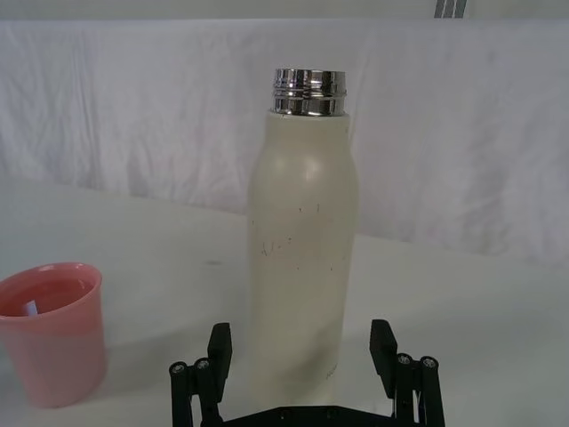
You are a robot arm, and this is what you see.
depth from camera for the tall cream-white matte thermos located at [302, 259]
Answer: 18.9cm
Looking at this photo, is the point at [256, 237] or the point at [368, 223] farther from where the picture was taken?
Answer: the point at [368, 223]
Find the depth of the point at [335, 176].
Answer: 17.8cm
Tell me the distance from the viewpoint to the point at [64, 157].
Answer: 76.6cm
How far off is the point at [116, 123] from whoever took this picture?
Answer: 69.2cm
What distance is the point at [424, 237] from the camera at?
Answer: 58.3cm
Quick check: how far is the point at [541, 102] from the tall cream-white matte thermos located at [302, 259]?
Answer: 47.6cm
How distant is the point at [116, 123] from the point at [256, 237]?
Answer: 62.1cm
